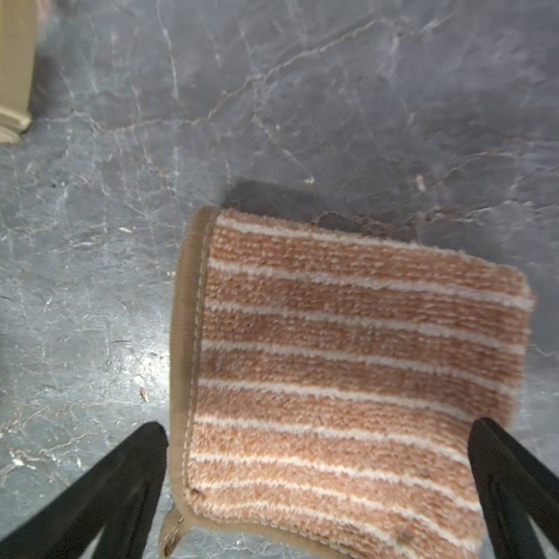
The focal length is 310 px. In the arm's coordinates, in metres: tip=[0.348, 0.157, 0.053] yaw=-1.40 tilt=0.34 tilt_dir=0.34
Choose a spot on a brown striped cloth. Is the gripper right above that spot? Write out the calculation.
Brown striped cloth: pixel (352, 346)
Spot straight below the gripper: (320, 426)
Error right in the picture ≈ 0.010 m
Error up in the picture ≈ 0.026 m
Picture right, in the arm's axes = (cos(yaw), sin(yaw)) = (cos(-1.40), sin(-1.40)) = (0.170, -0.985)
Picture up, in the arm's axes = (-sin(yaw), cos(yaw)) = (0.985, 0.170)
Move = error right × picture right + error up × picture up = 0.010 × (0.170, -0.985) + 0.026 × (0.985, 0.170) = (0.027, -0.005) m
Goal = tip + move = (0.348, 0.157) + (0.027, -0.005) = (0.375, 0.152) m
Distance to move = √(0.027² + (-0.005)²) = 0.027 m
Lined up (within 0.02 m)? 0.027 ≥ 0.02, so no
